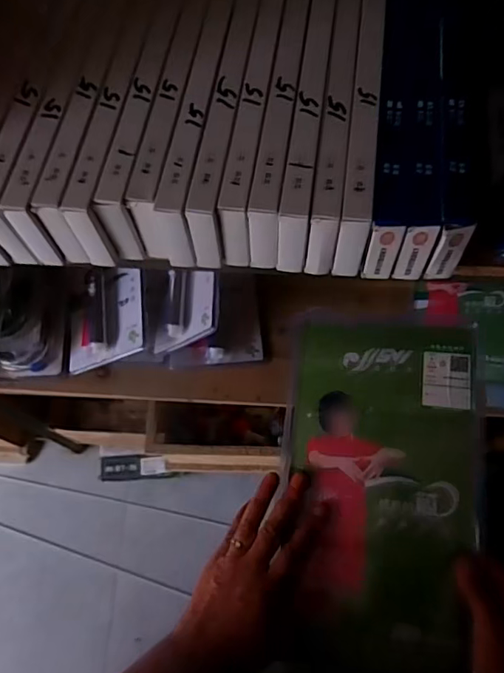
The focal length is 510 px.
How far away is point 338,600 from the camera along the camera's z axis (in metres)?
0.42

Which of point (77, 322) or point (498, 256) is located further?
point (77, 322)

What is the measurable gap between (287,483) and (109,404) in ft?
2.92

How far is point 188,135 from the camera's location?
0.36 metres

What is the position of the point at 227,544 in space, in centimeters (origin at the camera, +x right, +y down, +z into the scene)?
(-2.1, 18.0, 44.1)

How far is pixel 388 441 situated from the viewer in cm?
44.7

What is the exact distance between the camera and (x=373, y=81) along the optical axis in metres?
0.38

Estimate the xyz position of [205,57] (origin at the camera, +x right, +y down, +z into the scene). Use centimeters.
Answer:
(-3.7, -22.1, 39.7)

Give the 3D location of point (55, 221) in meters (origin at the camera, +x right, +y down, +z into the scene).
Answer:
(-0.138, -0.081, 0.356)

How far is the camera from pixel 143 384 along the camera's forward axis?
87.1cm

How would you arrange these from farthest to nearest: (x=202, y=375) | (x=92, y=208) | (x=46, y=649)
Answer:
(x=46, y=649) > (x=202, y=375) > (x=92, y=208)

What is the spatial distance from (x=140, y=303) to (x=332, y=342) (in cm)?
44.6

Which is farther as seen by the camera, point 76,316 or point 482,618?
point 76,316

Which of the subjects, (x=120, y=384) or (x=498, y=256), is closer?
(x=498, y=256)

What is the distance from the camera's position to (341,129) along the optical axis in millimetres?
364

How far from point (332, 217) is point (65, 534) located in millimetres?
1331

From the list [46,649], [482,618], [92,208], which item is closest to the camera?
[92,208]

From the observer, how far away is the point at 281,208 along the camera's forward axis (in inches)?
13.26

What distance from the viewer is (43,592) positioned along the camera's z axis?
4.545 ft

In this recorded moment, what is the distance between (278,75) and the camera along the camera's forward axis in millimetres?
387

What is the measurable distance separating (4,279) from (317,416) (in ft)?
1.89

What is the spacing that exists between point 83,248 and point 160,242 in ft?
0.19

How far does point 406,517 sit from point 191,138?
349 mm
